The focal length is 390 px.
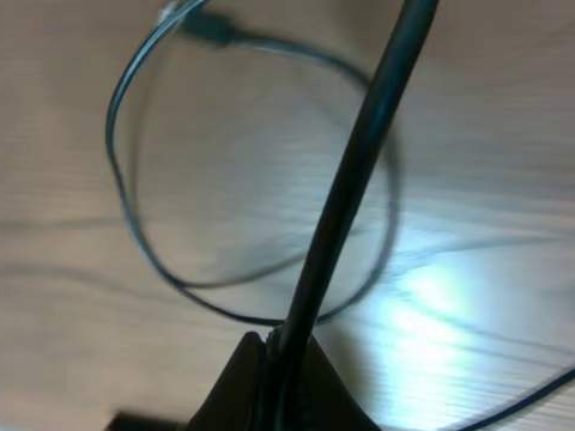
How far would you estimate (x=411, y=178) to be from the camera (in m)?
0.226

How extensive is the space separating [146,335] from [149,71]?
206 mm

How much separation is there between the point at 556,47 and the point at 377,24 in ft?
0.280

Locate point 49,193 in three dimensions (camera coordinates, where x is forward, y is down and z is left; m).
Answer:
(0.281, -0.016, 0.176)

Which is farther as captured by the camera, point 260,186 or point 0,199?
point 0,199

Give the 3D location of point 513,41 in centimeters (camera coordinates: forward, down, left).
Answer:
(19.2, -8.5, -11.0)

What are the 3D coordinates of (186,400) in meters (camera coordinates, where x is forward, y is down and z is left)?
(0.333, 0.160, 0.088)

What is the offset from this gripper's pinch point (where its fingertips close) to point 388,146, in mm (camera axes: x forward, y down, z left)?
(127, -73, -61)

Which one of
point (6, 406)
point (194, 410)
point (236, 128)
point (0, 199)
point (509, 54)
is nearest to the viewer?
point (509, 54)

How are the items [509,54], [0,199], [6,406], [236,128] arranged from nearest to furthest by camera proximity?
[509,54] < [236,128] < [0,199] < [6,406]

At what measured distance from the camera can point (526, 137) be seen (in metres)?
0.206

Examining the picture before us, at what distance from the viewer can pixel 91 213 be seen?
28.1 cm

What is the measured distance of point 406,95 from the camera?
0.210 m

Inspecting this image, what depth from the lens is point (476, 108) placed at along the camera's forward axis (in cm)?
20.6

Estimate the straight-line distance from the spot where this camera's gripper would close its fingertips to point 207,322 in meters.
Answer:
0.214

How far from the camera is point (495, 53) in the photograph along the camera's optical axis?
0.195 meters

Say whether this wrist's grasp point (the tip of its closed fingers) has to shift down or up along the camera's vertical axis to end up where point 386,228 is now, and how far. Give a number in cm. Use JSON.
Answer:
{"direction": "up", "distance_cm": 2.6}

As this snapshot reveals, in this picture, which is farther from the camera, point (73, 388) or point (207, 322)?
point (73, 388)

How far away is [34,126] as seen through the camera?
0.263m

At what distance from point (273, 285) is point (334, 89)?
136 mm

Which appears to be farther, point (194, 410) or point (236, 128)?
point (194, 410)

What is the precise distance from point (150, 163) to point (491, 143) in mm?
206

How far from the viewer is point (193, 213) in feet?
0.864

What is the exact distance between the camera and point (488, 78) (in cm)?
20.0

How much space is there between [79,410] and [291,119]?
0.351 m

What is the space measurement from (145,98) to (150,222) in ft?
0.278

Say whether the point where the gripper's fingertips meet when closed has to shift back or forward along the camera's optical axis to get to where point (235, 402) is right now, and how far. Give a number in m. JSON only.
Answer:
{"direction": "back", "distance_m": 0.034}
